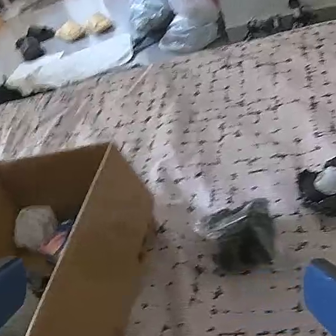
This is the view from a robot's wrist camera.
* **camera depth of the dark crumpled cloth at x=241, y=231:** 33.8 centimetres
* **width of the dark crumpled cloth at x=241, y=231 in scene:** 5.1 centimetres
